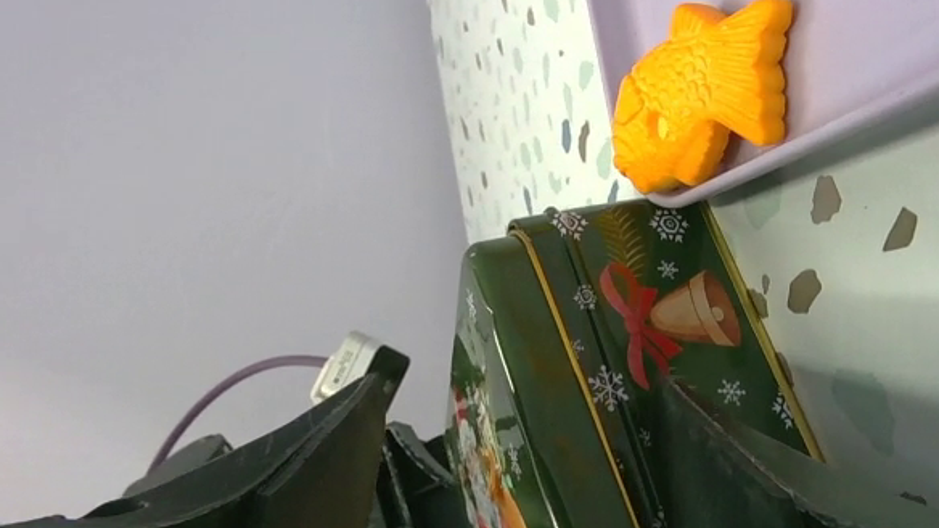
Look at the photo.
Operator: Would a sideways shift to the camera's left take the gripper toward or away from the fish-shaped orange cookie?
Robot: away from
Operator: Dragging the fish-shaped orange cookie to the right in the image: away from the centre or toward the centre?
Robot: away from the centre
